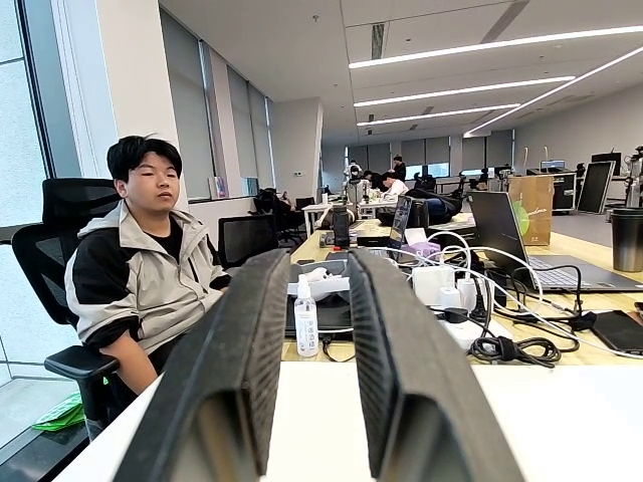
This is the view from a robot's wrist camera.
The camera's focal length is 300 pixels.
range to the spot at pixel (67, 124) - 128.5cm
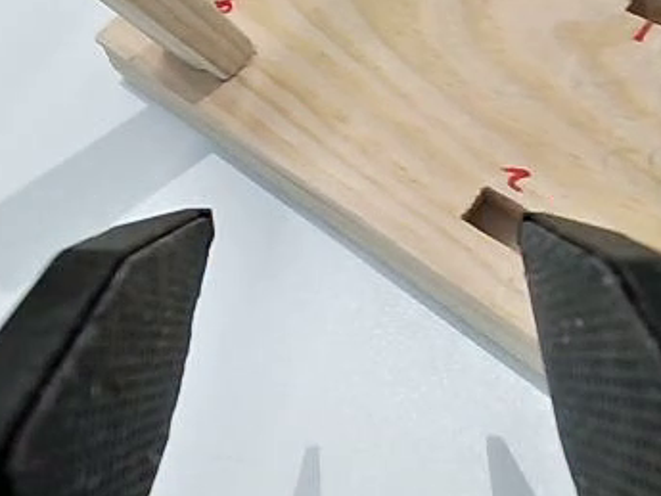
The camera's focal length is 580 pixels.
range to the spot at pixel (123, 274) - 7.1cm
